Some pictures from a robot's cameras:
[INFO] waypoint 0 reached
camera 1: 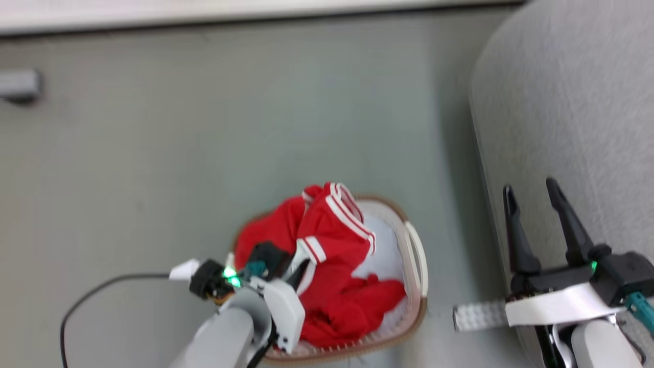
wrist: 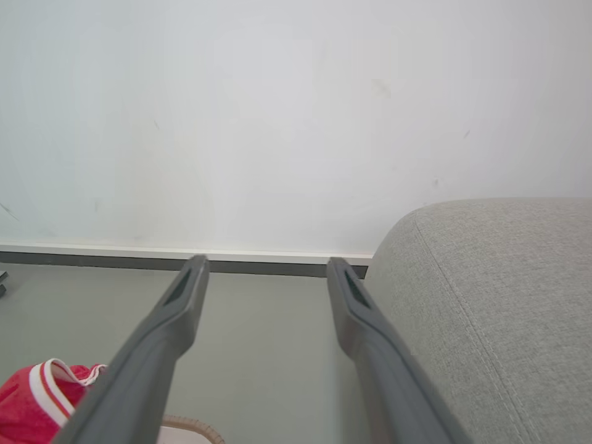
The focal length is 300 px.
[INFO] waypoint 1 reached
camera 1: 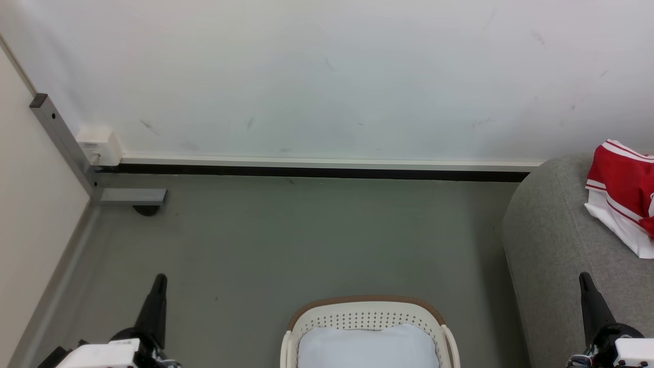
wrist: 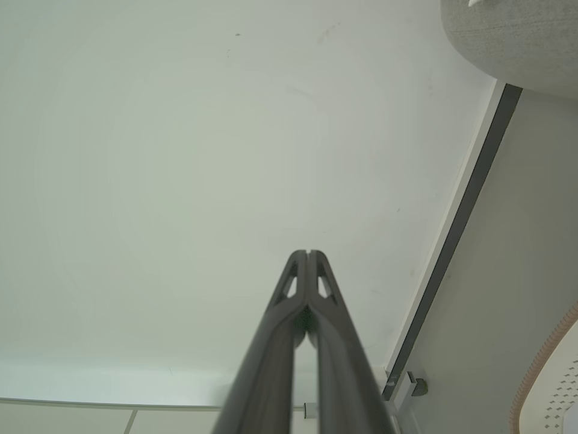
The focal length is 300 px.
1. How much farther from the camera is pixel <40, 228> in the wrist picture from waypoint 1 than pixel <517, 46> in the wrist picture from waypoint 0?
24.5 cm.
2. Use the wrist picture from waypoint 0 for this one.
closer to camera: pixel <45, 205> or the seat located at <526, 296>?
The seat located at <526, 296>.
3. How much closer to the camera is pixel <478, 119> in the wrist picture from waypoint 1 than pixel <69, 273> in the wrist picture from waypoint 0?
12.8 cm.
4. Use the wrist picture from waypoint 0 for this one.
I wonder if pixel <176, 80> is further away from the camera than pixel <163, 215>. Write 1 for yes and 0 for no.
0
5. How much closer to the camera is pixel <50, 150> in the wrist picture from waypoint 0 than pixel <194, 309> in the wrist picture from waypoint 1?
26.7 cm.
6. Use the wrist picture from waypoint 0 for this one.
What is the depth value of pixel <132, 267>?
Approx. 78.1 cm.
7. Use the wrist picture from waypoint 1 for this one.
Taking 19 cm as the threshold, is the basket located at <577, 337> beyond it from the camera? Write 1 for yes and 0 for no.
1
